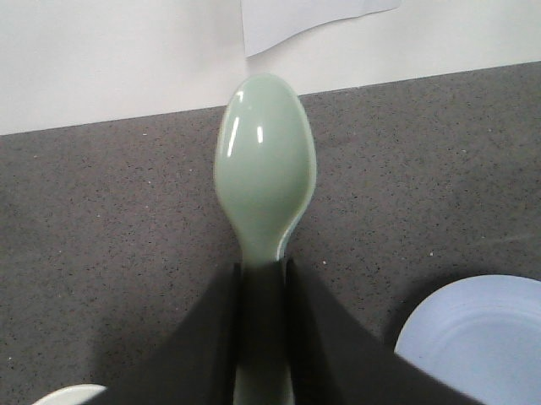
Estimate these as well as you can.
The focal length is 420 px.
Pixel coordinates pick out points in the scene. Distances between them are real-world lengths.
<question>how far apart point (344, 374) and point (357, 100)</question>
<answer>Roughly 522 millimetres in a straight line.</answer>
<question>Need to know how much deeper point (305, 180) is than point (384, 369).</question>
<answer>Just about 59 millimetres.</answer>
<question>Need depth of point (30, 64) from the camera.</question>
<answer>486 millimetres.</answer>
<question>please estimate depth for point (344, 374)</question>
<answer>Estimated at 65 millimetres.</answer>
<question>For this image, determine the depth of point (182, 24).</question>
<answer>Looks like 474 millimetres.</answer>
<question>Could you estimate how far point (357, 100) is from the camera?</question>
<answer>That's 554 millimetres.</answer>
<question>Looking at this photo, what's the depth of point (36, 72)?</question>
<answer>Point (36, 72) sits about 496 millimetres away.</answer>
